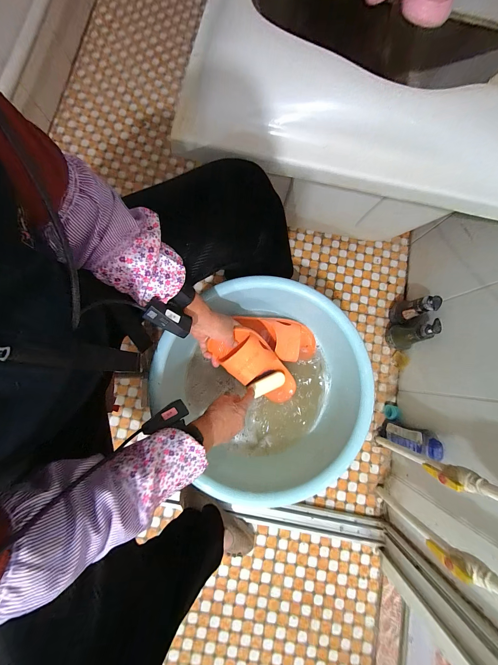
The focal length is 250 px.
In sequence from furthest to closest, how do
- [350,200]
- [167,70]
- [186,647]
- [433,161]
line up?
[167,70] → [186,647] → [350,200] → [433,161]

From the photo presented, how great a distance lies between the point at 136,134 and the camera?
2.935ft

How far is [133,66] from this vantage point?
961 millimetres

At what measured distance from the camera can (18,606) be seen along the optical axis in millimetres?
199

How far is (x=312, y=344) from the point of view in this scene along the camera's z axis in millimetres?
637

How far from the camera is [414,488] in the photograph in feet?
2.153

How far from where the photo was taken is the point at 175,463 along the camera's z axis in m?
0.349

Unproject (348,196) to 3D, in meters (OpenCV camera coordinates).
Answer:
(0.222, -0.305, 0.570)

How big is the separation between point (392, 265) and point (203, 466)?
853 mm

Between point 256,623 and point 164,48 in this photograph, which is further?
point 164,48

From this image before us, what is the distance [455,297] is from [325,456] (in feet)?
1.668

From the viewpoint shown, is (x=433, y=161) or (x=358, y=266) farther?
(x=358, y=266)

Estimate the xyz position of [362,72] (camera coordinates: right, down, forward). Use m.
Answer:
(0.167, -0.384, 0.375)

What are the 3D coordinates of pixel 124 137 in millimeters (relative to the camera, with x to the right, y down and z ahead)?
(-438, -686, 894)

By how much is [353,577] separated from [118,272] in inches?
37.90

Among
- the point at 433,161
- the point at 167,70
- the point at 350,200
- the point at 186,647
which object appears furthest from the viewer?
the point at 167,70

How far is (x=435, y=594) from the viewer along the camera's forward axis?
0.510 metres

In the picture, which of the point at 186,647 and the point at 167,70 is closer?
the point at 186,647

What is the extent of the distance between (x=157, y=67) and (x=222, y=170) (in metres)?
0.975

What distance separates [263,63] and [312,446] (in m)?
0.722

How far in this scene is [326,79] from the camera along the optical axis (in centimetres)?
38.9

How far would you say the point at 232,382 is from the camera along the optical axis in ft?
2.007

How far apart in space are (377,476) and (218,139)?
0.921 m
